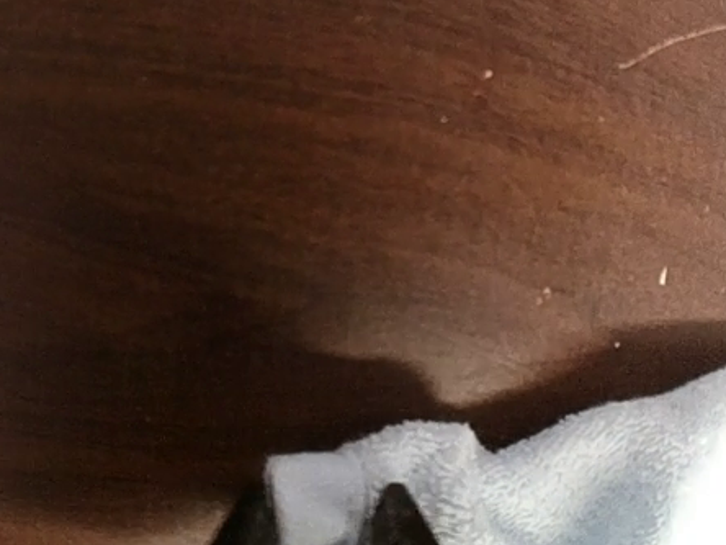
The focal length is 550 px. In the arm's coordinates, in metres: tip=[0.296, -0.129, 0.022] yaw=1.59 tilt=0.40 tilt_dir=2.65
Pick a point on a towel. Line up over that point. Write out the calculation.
Towel: at (684, 493)
Spot straight below the gripper: (323, 508)
Gap right in the picture ≈ 0.089 m
Gap up in the picture ≈ -0.013 m, ignoring height (the point only appears above the landing spot because of the viewpoint)
Picture right, in the arm's axes = (cos(yaw), sin(yaw)) = (cos(1.59), sin(1.59)) = (-0.019, 1.000)
Picture up, in the arm's axes = (-sin(yaw), cos(yaw)) = (-1.000, -0.019)
Move = gap right · picture right + gap up · picture up = 0.089 · (-0.019, 1.000) + (-0.013) · (-1.000, -0.019) = (0.011, 0.089) m
Target = tip + move = (0.296, -0.129) + (0.011, 0.089) = (0.307, -0.040) m
Distance to move = √(0.011² + 0.089²) = 0.090 m
Already lined up (within 0.02 m)? 0.090 ≥ 0.02, so no
